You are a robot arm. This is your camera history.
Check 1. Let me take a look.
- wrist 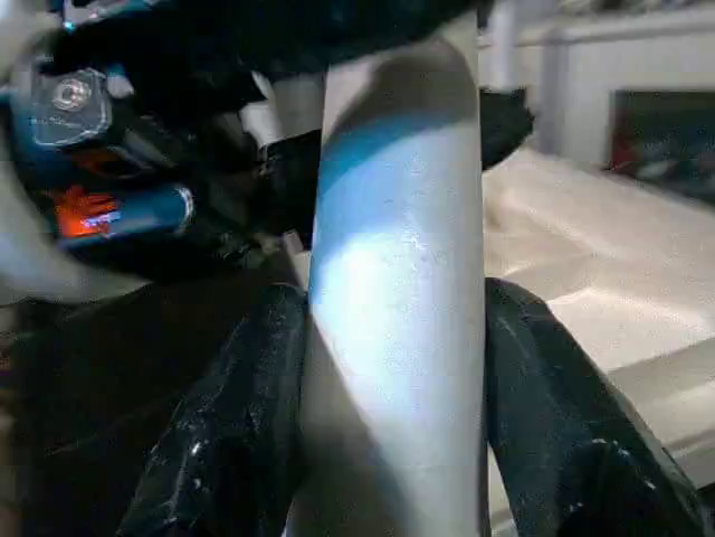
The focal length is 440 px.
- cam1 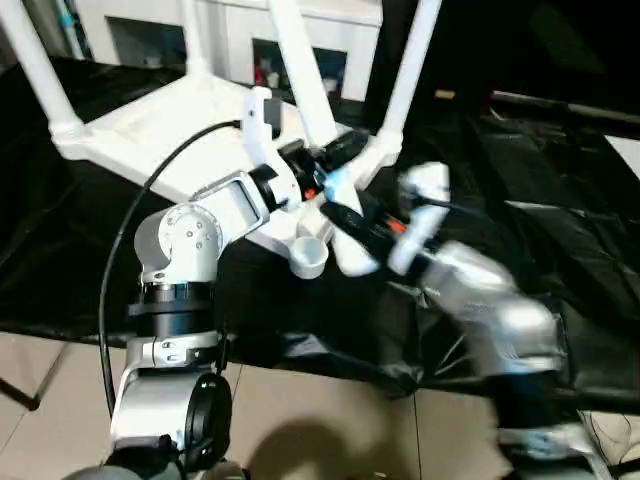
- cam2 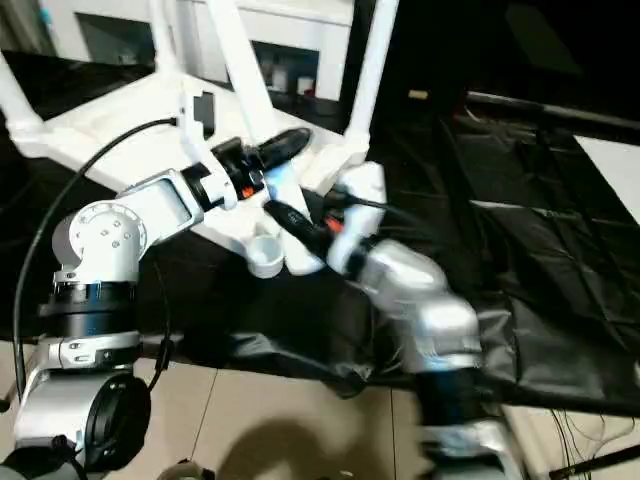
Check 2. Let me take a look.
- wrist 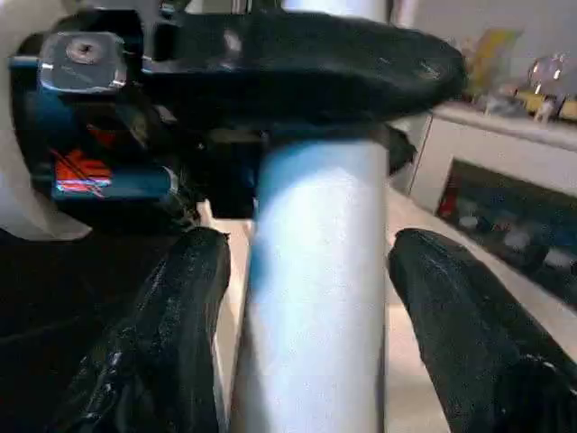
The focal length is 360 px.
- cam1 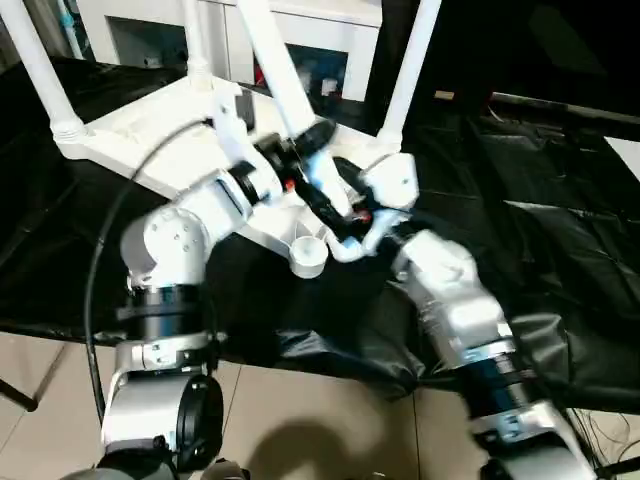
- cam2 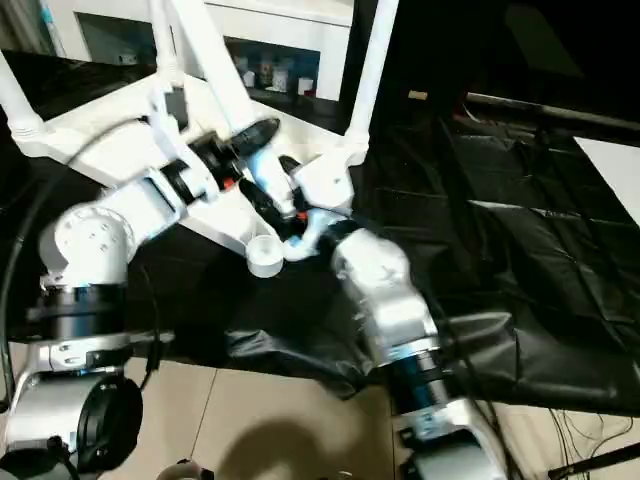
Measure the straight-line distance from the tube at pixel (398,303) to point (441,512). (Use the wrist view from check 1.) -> 0.038 meters
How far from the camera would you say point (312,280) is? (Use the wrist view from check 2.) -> 0.084 meters
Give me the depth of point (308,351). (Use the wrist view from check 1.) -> 0.089 meters
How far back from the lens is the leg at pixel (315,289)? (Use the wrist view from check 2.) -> 0.083 meters
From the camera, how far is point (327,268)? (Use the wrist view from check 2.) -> 0.085 meters
